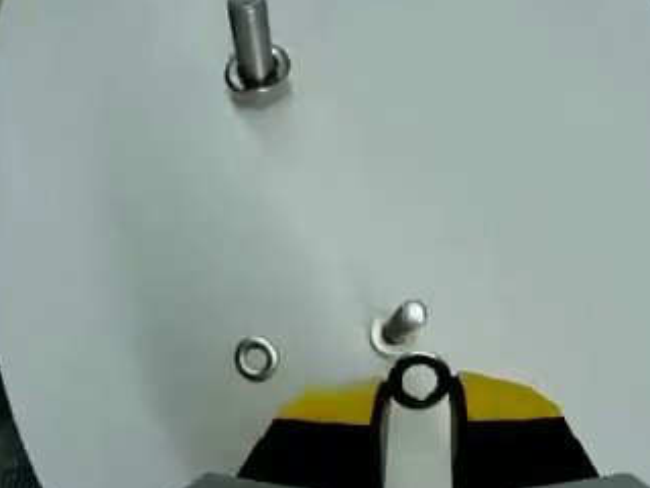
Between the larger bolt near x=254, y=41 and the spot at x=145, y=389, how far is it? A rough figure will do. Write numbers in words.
seventeen centimetres
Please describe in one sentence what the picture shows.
A gripper with yellow and black fingers holds a dark ring above a pale surface on which two metal bolts and a loose washer are placed.
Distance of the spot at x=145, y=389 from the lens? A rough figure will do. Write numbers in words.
eighteen centimetres
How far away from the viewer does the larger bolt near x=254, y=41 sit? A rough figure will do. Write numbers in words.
nineteen centimetres
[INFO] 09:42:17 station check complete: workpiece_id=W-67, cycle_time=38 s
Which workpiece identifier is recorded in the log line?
W-67
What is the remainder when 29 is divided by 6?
The remainder is 5
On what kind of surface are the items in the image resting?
A plain, pale surface
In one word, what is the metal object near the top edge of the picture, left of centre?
Bolt
